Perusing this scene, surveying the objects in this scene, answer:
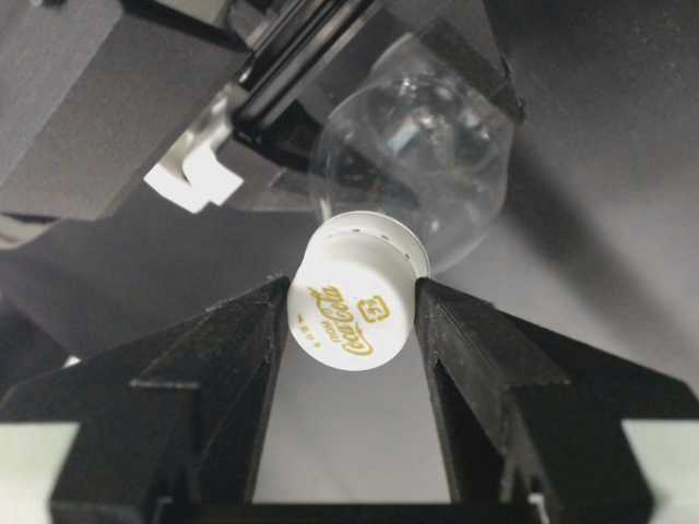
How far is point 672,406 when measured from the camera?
0.268ft

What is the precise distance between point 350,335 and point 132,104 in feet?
0.23

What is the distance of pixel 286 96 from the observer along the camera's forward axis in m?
0.25

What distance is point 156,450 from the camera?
0.08 metres

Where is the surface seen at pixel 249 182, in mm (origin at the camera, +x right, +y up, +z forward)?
(-35, 33, 260)

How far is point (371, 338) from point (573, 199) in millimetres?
209

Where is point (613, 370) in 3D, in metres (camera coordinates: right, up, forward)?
(0.035, -0.013, 0.093)

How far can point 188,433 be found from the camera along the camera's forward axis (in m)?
0.09

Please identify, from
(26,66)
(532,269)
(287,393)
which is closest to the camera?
(26,66)

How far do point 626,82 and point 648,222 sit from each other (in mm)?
69

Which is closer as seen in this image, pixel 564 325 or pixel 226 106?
pixel 226 106

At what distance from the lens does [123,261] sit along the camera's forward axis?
428 millimetres

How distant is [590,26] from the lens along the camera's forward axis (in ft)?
0.98

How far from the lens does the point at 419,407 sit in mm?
428

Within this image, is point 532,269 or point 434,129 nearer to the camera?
point 434,129

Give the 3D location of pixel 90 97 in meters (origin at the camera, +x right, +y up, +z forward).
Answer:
(-0.049, 0.034, 0.136)

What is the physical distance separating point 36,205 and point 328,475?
1.182 feet

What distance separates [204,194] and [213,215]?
126 mm

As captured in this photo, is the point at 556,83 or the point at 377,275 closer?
the point at 377,275

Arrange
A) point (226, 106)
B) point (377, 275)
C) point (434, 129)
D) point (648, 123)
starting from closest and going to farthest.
1. point (377, 275)
2. point (434, 129)
3. point (226, 106)
4. point (648, 123)

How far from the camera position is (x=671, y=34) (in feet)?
0.96

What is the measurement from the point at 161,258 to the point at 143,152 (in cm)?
27.0

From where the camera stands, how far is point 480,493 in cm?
11.5
